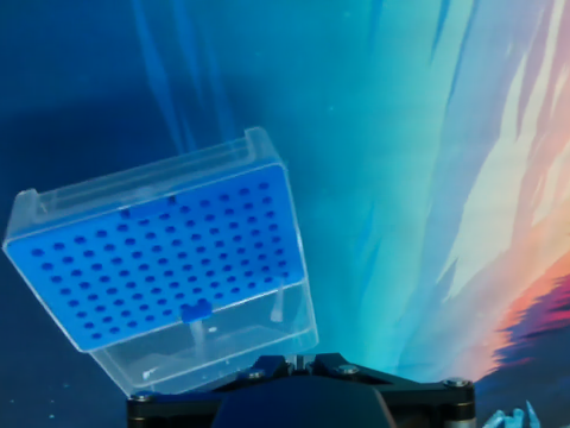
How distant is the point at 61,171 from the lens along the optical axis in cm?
25.2

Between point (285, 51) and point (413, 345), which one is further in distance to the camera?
point (413, 345)

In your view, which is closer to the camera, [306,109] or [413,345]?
[306,109]

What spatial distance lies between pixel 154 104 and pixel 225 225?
0.205 feet

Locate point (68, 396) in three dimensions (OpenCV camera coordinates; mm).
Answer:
(-140, 118, 353)

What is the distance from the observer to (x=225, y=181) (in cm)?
23.4

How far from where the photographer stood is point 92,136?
0.803 ft

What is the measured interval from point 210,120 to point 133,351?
0.163m

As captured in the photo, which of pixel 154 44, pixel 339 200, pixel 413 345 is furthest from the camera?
pixel 413 345

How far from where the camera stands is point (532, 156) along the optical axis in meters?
0.328

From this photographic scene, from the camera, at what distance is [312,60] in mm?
249

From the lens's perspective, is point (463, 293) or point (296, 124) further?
point (463, 293)

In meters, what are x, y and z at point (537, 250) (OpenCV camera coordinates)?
(0.186, 0.027, 0.390)

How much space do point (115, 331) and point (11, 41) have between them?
143 millimetres

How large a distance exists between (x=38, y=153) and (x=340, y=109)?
142mm

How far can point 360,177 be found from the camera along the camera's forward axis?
0.301 meters

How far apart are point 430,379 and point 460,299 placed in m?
0.104

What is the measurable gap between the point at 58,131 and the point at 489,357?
40.0cm

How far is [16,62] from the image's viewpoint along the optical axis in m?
0.217

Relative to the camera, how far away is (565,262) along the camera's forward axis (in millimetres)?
410

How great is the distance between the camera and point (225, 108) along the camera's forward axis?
0.830 feet

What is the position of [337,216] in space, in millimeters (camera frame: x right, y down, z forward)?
(31, 2, 316)

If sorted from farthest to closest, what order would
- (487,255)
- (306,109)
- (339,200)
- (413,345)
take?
(413,345) > (487,255) > (339,200) > (306,109)
